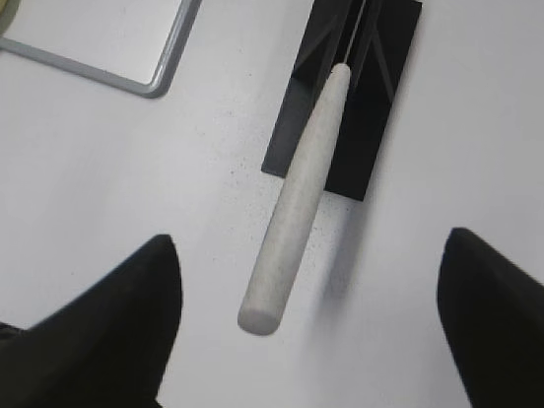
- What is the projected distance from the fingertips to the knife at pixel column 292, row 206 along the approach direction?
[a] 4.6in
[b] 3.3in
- [b] 3.3in
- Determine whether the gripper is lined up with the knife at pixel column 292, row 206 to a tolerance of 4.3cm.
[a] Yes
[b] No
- [a] Yes
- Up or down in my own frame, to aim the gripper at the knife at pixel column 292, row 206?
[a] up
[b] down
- [b] down
